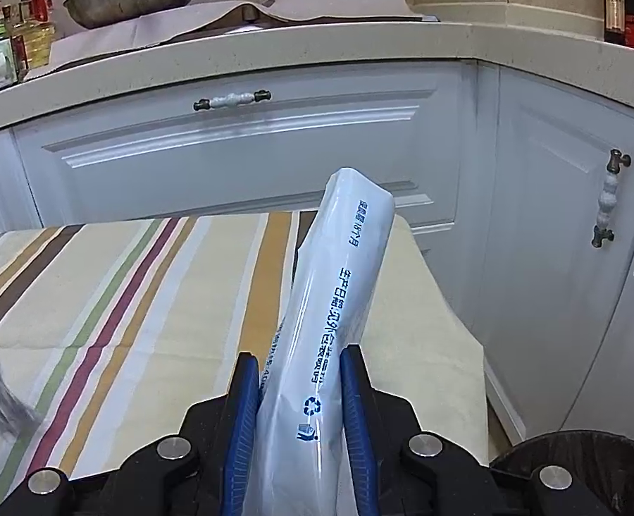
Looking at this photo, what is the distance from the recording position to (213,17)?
60.4cm

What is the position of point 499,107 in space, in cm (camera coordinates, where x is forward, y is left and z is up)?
(62.9, -29.8, 24.2)

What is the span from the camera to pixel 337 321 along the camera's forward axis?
12.1 cm

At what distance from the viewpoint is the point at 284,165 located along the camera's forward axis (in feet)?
2.28

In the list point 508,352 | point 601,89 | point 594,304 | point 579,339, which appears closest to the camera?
point 601,89

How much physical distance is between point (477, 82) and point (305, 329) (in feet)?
2.28

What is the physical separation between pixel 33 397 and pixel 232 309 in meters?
0.15

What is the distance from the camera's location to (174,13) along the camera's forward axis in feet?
2.13

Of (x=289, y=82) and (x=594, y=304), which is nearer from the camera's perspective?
(x=594, y=304)

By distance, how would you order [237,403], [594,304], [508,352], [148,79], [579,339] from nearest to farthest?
[237,403] < [594,304] < [579,339] < [148,79] < [508,352]

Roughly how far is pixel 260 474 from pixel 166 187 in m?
0.65

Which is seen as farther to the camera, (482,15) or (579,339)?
(482,15)

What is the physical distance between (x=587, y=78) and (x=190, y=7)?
0.63 metres

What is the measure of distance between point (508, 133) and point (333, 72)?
0.29 meters

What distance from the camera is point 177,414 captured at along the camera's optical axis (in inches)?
8.73

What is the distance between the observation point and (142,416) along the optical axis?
0.22 m

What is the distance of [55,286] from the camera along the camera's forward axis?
343mm

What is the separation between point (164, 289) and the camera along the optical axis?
0.33 meters

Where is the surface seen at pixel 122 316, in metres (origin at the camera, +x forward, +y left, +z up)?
(0.303, 0.147, -0.045)

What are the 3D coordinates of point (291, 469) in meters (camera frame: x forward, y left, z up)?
(0.098, 0.006, -0.052)

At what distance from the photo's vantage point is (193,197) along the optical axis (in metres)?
0.69

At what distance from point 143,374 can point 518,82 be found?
61.2 cm

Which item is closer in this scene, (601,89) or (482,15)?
(601,89)
